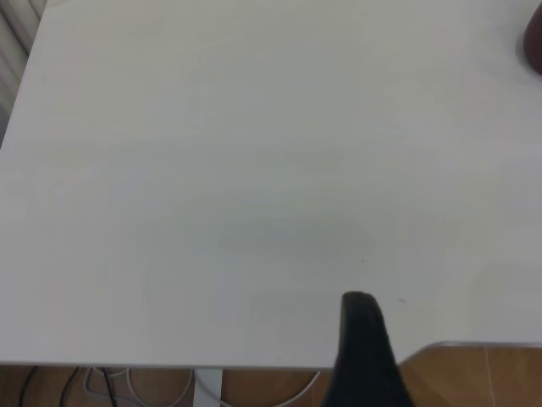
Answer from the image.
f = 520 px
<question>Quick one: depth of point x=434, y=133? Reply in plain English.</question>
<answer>Its depth is about 54.8 cm.</answer>
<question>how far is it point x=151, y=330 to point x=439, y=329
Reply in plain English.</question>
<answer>It's about 25.5 cm.</answer>
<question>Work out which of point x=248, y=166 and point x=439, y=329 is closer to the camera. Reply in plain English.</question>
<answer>Point x=439, y=329, I think.</answer>
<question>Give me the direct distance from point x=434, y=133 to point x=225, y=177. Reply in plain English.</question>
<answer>About 22.3 cm, straight-line.</answer>
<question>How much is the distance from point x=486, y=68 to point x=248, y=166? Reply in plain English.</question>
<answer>The distance is about 29.0 cm.</answer>
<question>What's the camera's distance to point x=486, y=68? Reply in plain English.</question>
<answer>58.4 cm or so.</answer>
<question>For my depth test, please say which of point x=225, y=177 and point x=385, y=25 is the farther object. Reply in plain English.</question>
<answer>Point x=385, y=25, by depth.</answer>
